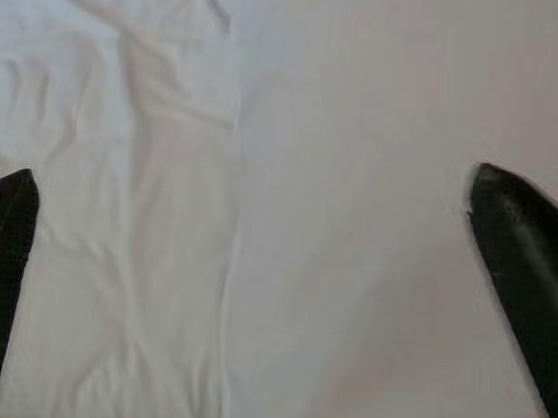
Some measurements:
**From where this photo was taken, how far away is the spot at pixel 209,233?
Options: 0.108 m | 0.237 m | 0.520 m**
0.520 m

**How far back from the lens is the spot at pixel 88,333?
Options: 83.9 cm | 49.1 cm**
49.1 cm

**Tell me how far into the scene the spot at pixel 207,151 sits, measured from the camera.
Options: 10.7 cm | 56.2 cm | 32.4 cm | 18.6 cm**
56.2 cm

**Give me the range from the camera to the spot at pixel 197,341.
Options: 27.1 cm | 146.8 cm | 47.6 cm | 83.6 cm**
47.6 cm

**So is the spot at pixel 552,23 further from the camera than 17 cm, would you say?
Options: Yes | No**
Yes

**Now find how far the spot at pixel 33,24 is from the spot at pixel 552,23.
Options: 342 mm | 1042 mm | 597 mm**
597 mm

